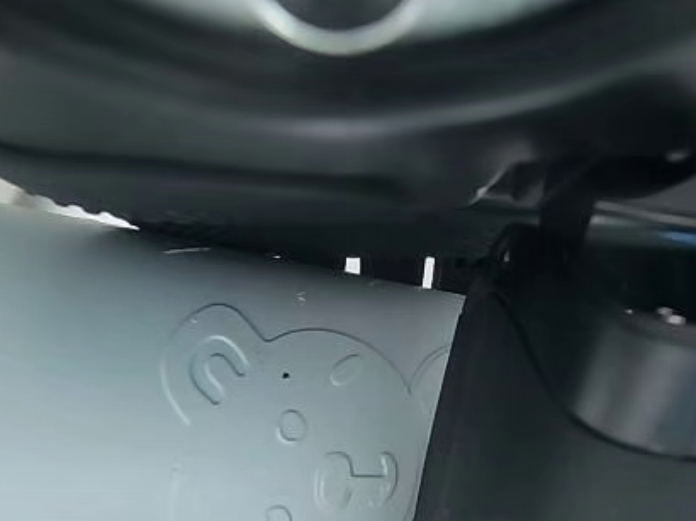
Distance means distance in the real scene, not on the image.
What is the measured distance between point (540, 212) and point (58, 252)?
7.0 cm

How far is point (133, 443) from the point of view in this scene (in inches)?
2.89

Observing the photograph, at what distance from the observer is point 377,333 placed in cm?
8.8

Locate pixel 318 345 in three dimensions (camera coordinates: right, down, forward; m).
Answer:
(-0.005, 0.014, 0.085)

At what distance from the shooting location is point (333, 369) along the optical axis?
0.277ft

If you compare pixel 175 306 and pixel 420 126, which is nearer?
pixel 420 126

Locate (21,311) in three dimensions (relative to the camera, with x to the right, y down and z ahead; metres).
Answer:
(-0.047, 0.008, 0.075)

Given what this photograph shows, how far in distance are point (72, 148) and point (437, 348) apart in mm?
61

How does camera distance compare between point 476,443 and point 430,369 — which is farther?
point 430,369

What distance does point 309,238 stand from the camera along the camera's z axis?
0.090 m

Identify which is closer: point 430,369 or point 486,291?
point 486,291

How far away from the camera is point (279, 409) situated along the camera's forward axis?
0.080 metres

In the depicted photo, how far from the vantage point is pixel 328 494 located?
0.262 feet

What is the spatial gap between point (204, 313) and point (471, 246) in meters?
0.045

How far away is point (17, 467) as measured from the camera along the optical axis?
7.0cm

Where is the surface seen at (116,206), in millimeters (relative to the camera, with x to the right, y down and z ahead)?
(-32, -7, 74)

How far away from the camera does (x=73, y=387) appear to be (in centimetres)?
7.3

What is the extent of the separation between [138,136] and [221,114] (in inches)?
0.39

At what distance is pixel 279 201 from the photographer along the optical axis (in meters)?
0.065

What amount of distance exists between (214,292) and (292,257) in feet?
0.067
